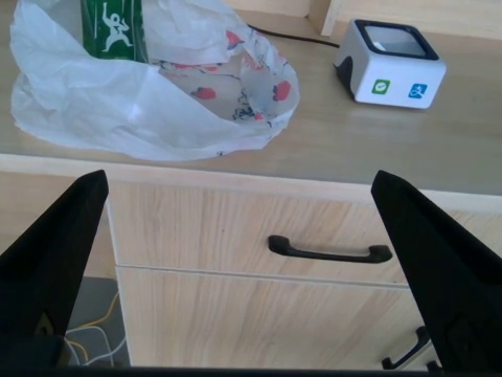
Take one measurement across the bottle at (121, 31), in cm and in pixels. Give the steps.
True size: about 5.8 cm
Edges: (83, 31), (143, 31)
Size in the image = 143 - 83 = 60 px
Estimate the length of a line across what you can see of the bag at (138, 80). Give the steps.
True size: about 27.3 cm
Edges: (17, 80), (296, 80)
Size in the image = 296 - 17 = 279 px
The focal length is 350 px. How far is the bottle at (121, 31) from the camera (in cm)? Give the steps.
Distance from the camera = focal length * true size / size in the image = 350 * 5.8 / 60 = 33.8 cm
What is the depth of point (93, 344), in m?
1.033
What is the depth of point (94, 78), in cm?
20.6
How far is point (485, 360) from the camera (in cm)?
7.5
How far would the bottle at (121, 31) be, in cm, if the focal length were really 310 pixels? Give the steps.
Distance from the camera = focal length * true size / size in the image = 310 * 5.8 / 60 = 30.0 cm
